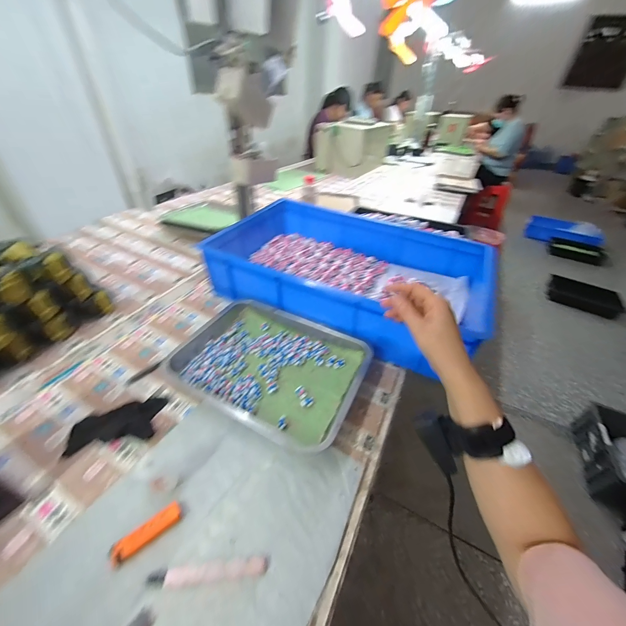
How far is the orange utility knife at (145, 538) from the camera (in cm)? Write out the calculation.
Edge pixels: (110, 559), (182, 507)
Physical size parallel to the image plane ≈ 11.3 cm
Size in the image = sqrt((182 - 110)^2 + (559 - 507)^2) = 89 px
Focal length ≈ 280 px
Distance from the camera = focal length * physical size / size in the image = 280 * 11.3 / 89 = 35.6 cm
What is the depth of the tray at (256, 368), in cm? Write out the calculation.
Edge pixels: (169, 354), (338, 434)
Physical size parallel to the image plane ≈ 37.8 cm
Size in the image = sqrt((338 - 169)^2 + (434 - 354)^2) = 187 px
Distance from the camera = focal length * physical size / size in the image = 280 * 37.8 / 187 = 56.6 cm
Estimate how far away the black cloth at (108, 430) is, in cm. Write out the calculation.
Edge pixels: (61, 456), (168, 399)
Physical size parallel to the image plane ≈ 20.3 cm
Size in the image = sqrt((168 - 61)^2 + (456 - 399)^2) = 121 px
Distance from the camera = focal length * physical size / size in the image = 280 * 20.3 / 121 = 47.0 cm
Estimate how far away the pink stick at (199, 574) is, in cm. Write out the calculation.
Edge pixels: (145, 582), (269, 563)
Physical size parallel to the image plane ≈ 14.8 cm
Size in the image = sqrt((269 - 145)^2 + (582 - 563)^2) = 125 px
Distance from the camera = focal length * physical size / size in the image = 280 * 14.8 / 125 = 33.2 cm
